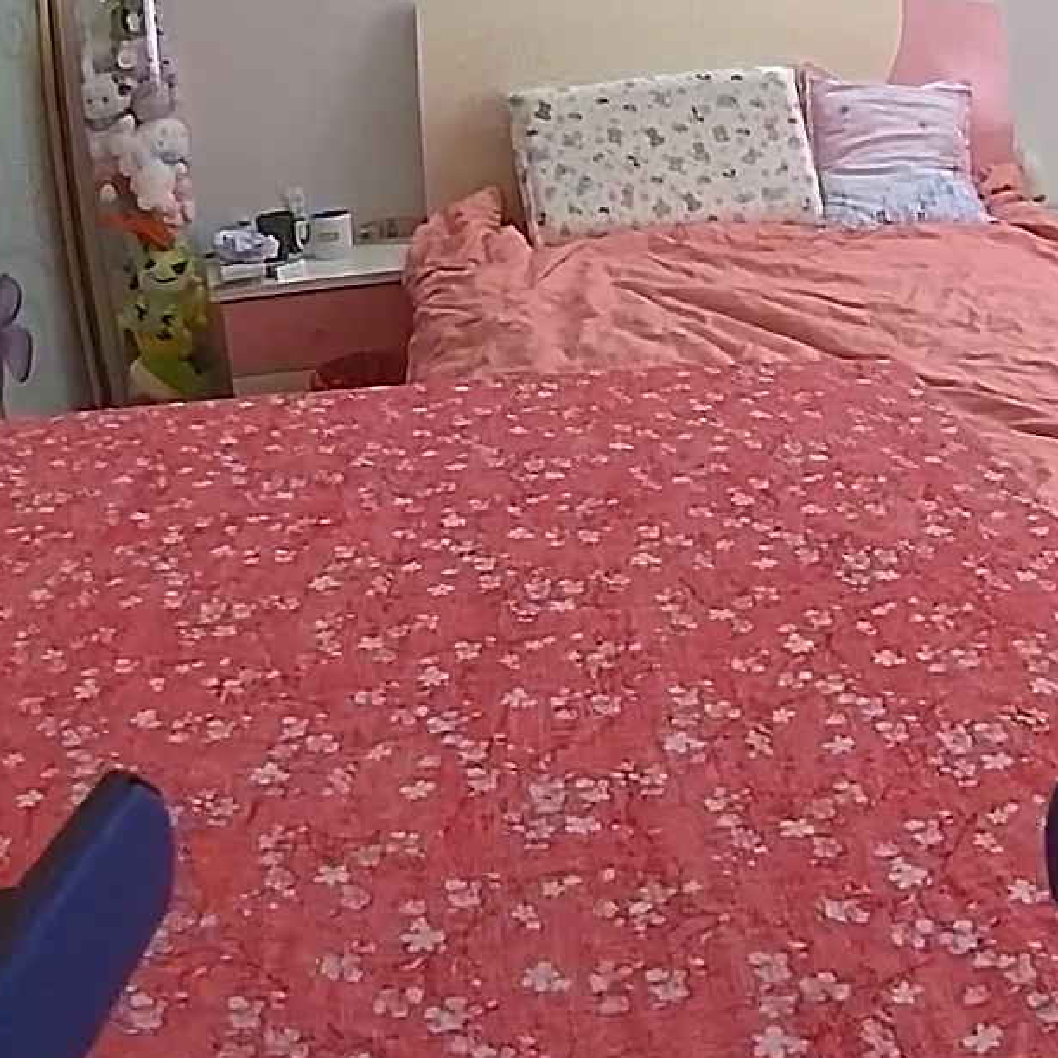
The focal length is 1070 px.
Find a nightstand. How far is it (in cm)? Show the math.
Pixel: (289, 318)
Edge pixels: (306, 258), (324, 364)
Size in the image = √((324 - 306)² + (364 - 258)²) = 108 px
Actual size ≈ 22.4 cm
Distance from the camera = focal length × actual size / size in the image = 1070 × 22.4 / 108 = 221.9 cm
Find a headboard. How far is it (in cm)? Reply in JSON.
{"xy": [481, 38], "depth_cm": 221.2}
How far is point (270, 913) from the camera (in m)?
0.286
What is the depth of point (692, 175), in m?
2.204
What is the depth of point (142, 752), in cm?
35.0
